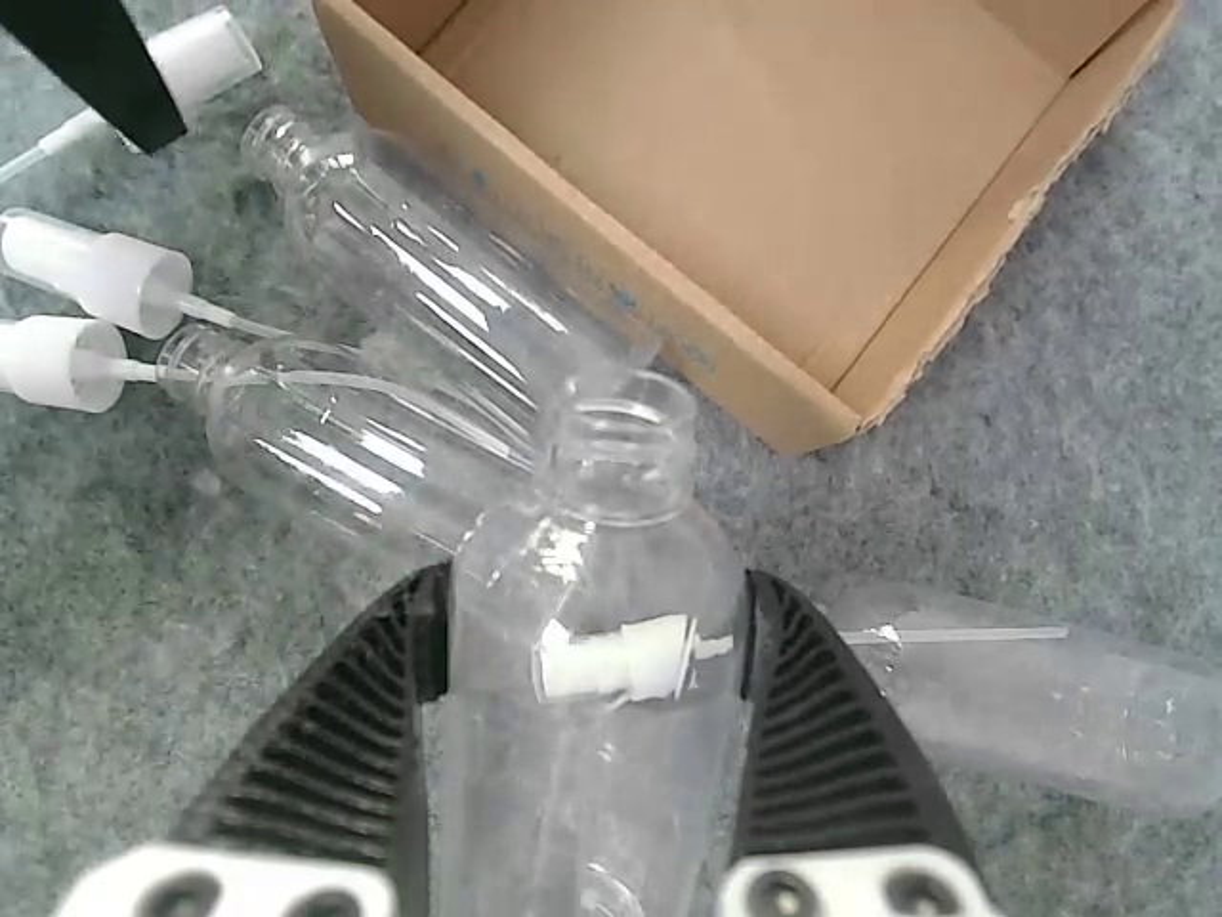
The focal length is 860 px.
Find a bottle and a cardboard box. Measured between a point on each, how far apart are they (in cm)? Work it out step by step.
Bottle: pixel (1058, 705), depth: about 23.6 cm
Cardboard box: pixel (799, 182), depth: about 25.0 cm
Offset across the image: about 16.1 cm
Depth offset = 25.0 - 23.6 = 1.4 cm
Straight-line distance = sqrt(offset across the image^2 + depth offset^2) = sqrt(16.1^2 + 1.4^2) = 16.2 cm
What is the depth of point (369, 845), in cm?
8.5
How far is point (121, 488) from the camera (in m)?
0.23
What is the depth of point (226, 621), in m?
0.23
